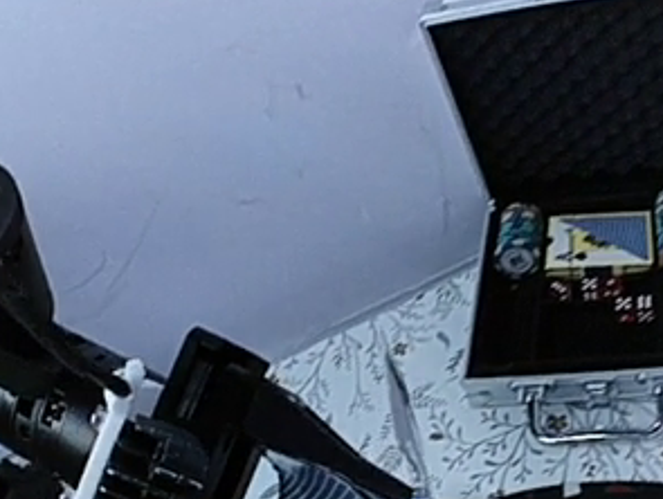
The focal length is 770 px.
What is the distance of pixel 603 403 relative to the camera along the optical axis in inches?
20.71

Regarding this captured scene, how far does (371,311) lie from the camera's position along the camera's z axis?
0.779m

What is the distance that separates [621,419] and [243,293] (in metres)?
0.375

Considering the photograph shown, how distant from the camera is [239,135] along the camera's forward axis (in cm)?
64.5

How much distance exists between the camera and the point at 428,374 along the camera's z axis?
2.033 feet

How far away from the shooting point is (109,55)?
0.581 metres

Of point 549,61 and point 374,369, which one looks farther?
point 374,369

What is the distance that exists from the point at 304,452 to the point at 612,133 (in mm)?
466

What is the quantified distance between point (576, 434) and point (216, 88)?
0.391 meters

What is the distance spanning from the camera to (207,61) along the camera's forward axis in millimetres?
604

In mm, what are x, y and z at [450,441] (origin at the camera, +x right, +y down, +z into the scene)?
(88, 145, 562)

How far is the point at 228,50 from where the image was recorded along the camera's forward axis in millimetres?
602

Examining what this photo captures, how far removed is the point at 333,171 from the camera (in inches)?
26.96

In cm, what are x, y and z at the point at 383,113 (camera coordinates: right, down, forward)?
(4.4, -11.9, 66.3)

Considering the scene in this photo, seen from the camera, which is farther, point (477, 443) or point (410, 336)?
point (410, 336)

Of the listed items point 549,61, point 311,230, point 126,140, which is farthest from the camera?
point 311,230

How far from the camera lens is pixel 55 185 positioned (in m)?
0.630

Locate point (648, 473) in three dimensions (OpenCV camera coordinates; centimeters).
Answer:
(21.4, 15.4, 47.6)

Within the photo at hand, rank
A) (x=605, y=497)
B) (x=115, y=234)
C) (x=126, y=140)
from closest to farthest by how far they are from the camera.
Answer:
(x=605, y=497)
(x=126, y=140)
(x=115, y=234)

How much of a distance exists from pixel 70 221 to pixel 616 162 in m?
0.483

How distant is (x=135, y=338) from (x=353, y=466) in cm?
51.3

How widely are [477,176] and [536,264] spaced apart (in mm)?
127

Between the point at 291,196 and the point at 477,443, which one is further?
the point at 291,196
